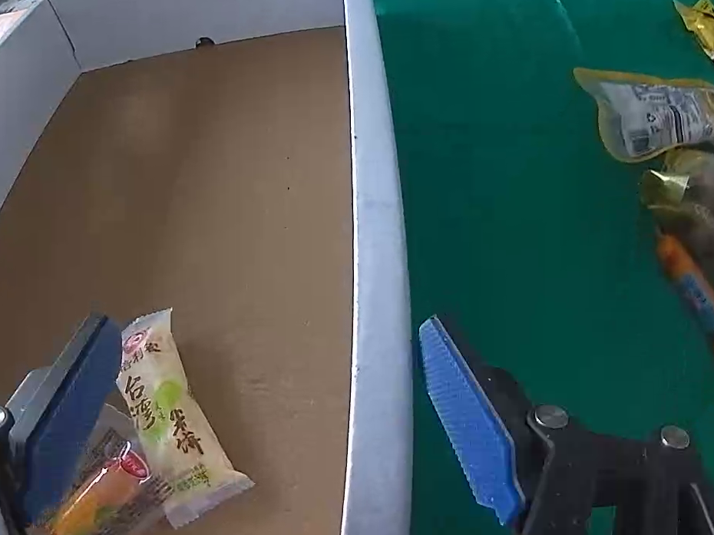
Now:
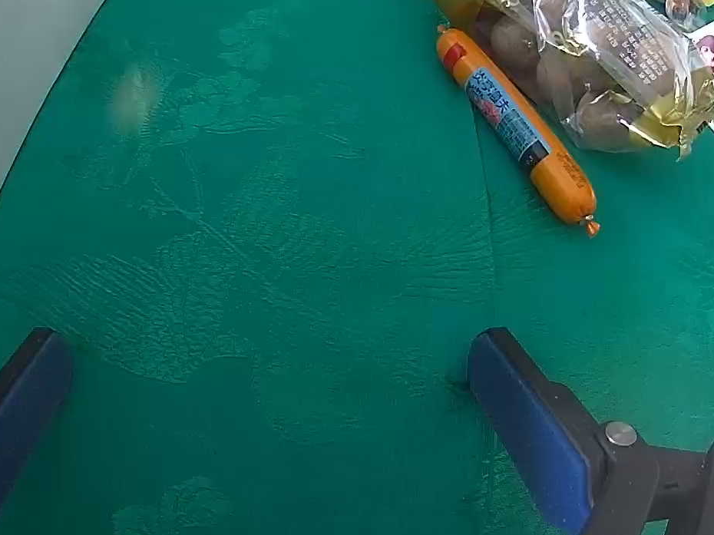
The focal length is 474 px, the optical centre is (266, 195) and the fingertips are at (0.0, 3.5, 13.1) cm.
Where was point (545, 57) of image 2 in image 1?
out of view
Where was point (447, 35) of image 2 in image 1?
[665, 241]
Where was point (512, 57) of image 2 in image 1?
[700, 248]
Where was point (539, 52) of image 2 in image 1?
out of view
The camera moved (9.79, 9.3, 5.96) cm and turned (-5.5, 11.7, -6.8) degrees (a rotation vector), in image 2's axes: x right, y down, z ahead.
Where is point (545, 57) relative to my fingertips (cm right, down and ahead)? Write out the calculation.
In image 1: out of view, so can't triangulate
Depth by eye ≈ 14.1 cm
Right of the camera ≈ 9.9 cm
Down from the camera ≈ -4.8 cm
From the fingertips = (right, down, depth) − fingertips = (9.9, -4.8, 14.1) − (0.0, 3.5, 13.1) = (9.9, -8.3, 1.0) cm
Is that point where the fingertips would close? no
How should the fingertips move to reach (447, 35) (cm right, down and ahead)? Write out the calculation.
In image 1: (665, 241)
Lens distortion: too large to triangulate
Depth by eye ≈ 16.9 cm
Right of the camera ≈ 7.1 cm
Down from the camera ≈ -6.3 cm
From the fingertips = (right, down, depth) − fingertips = (7.1, -6.3, 16.9) − (0.0, 3.5, 13.1) = (7.1, -9.8, 3.8) cm
Is that point where the fingertips would close? no
